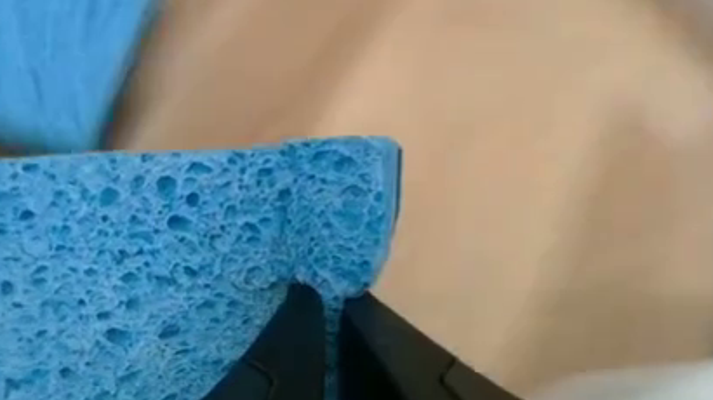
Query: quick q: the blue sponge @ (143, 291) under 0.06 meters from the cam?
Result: no
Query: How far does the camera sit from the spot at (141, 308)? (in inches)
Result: about 4.1 inches
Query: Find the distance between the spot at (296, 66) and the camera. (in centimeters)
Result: about 17.6 centimeters
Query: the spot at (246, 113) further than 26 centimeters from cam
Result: no
